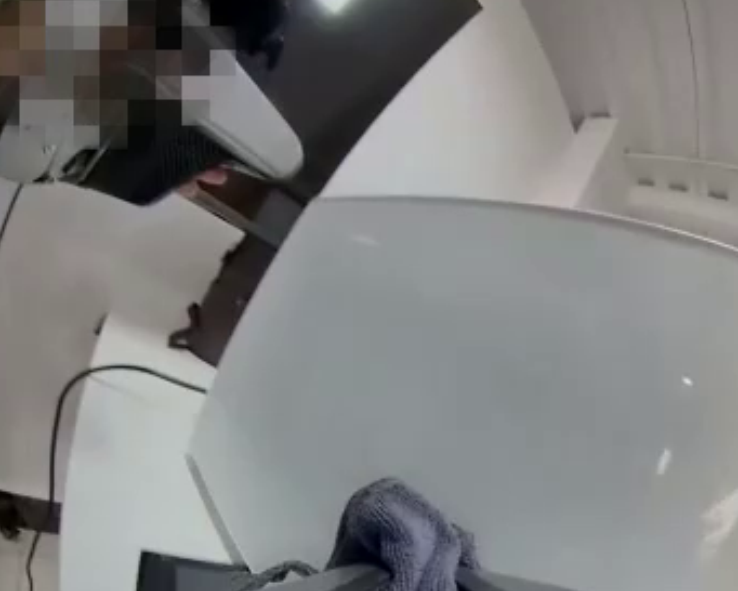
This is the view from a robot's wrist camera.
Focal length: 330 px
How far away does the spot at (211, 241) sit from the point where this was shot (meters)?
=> The camera is 0.792 m from the spot at (211, 241).
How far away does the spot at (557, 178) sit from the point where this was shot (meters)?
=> The camera is 1.641 m from the spot at (557, 178).
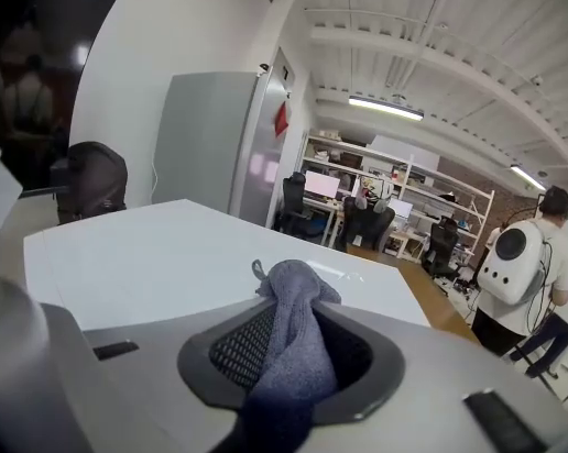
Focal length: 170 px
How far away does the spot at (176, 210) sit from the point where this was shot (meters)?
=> The camera is 0.286 m from the spot at (176, 210).
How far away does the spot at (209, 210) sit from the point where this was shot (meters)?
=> The camera is 0.331 m from the spot at (209, 210).
